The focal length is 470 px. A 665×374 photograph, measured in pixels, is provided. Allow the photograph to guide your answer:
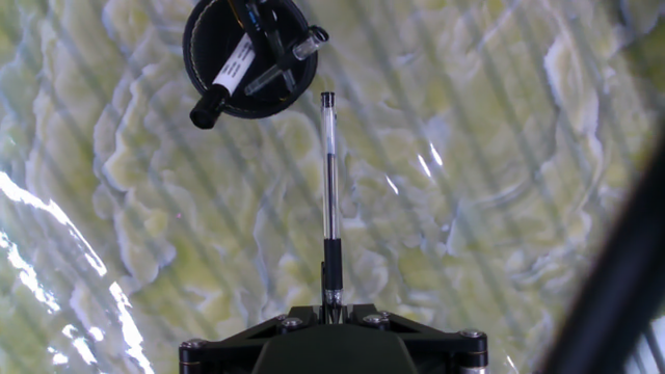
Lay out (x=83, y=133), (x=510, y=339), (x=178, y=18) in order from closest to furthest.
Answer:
(x=178, y=18) → (x=83, y=133) → (x=510, y=339)

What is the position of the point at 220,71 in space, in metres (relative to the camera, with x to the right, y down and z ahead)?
(-0.083, -0.087, 0.336)

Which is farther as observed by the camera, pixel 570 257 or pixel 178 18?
pixel 570 257

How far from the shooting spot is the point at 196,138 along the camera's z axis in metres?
0.44

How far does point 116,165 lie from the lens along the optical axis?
1.459 feet

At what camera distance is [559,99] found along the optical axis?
1.389 feet

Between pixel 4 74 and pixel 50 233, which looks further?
pixel 50 233

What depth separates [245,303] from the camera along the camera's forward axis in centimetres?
47.9

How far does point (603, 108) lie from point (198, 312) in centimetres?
43.4

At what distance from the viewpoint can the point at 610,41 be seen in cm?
41.0

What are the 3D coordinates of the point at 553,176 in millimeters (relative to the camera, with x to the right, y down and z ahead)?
(203, -16, 441)

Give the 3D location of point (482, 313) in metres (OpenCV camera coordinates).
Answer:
(0.148, 0.121, 0.477)

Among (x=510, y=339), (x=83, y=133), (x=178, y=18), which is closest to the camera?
(x=178, y=18)

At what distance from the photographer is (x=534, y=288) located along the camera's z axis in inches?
18.49

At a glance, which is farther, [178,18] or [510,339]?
[510,339]

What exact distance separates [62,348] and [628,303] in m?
0.58

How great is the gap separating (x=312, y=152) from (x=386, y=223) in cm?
10.0

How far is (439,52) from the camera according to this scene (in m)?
0.41

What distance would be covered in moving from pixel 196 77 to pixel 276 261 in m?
0.21

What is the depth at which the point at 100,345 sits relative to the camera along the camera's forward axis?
49.5cm

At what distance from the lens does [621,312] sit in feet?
1.56

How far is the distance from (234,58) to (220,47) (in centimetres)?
1.5

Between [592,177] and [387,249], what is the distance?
20.4 cm
